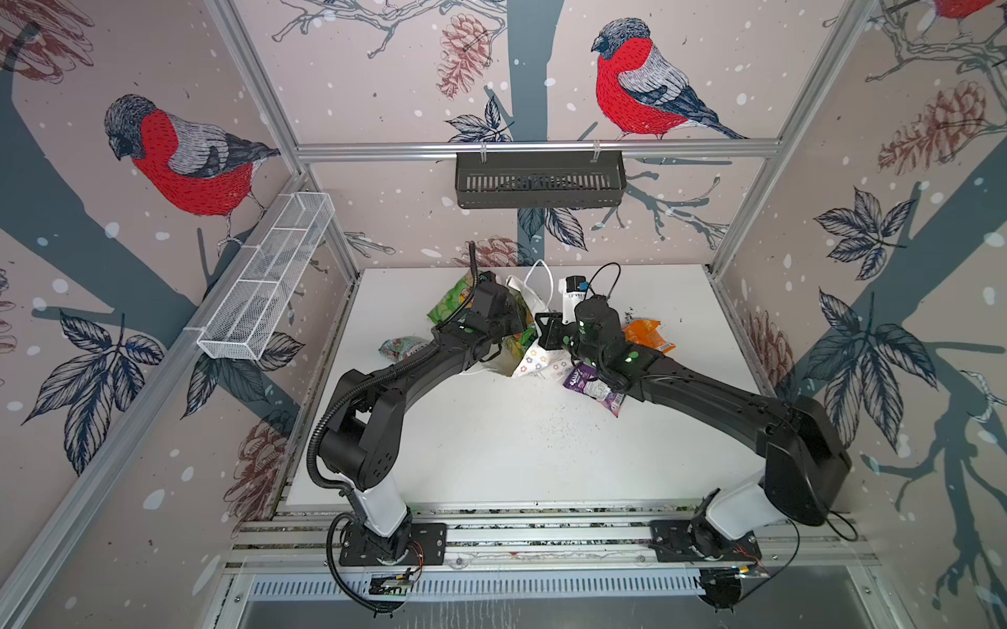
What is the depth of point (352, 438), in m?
0.471
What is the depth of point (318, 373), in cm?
105.3
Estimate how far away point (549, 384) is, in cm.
96.8
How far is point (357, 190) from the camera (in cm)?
104.8
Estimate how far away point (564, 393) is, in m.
0.954
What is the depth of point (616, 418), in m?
0.910
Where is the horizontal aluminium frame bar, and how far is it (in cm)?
(473, 148), 94.5 cm
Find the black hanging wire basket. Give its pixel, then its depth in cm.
(483, 182), 94.8 cm
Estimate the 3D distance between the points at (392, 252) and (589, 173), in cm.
65.8
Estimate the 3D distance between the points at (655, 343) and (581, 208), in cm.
43.6
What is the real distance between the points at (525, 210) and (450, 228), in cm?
23.6
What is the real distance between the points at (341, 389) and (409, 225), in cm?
74.5
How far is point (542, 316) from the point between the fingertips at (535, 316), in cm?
3.0
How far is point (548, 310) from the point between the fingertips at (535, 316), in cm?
3.8
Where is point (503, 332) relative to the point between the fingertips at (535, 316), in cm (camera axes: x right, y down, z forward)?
-6.7, 3.0, -3.1
